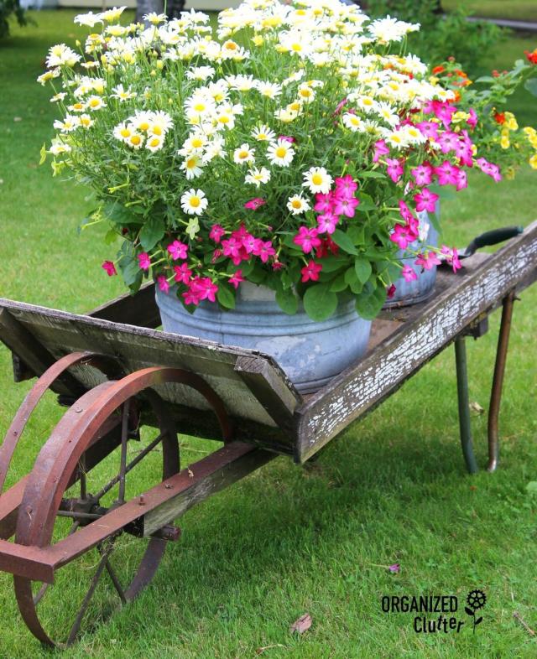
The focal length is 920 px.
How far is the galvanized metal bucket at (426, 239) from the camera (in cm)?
269.1
